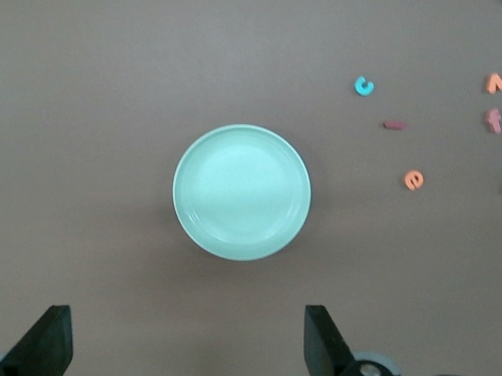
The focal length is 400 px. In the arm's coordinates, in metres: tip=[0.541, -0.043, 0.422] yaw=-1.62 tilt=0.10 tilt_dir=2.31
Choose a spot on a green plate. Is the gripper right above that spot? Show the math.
Green plate: at (241, 192)
Where the gripper would land: (227, 161)
Offset right in the picture ≈ 0.021 m
Offset up in the picture ≈ -0.046 m
Picture right, in the arm's axes = (cos(yaw), sin(yaw)) = (cos(-1.62), sin(-1.62)) = (-0.049, -0.999)
Picture up, in the arm's axes = (-sin(yaw), cos(yaw)) = (0.999, -0.049)
Move = offset right · picture right + offset up · picture up = 0.021 · (-0.049, -0.999) + (-0.046) · (0.999, -0.049) = (-0.047, -0.019) m
Goal = tip + move = (0.541, -0.043) + (-0.047, -0.019) = (0.494, -0.062) m
Length of the move = √((-0.047)² + (-0.019)²) = 0.051 m
Lined up (within 0.02 m)? 0.051 ≥ 0.02, so no
